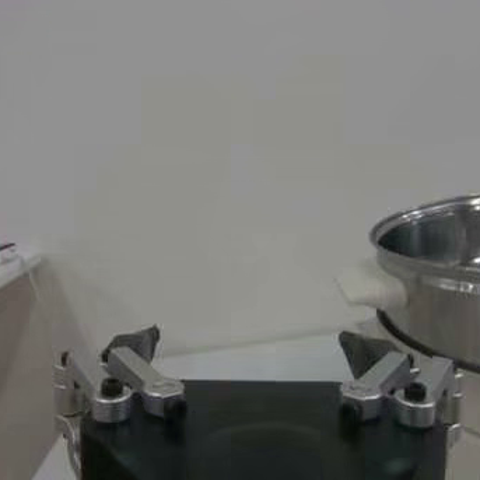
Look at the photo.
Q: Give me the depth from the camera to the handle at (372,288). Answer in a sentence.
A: The depth is 36.7 centimeters.
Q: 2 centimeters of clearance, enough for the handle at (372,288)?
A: No.
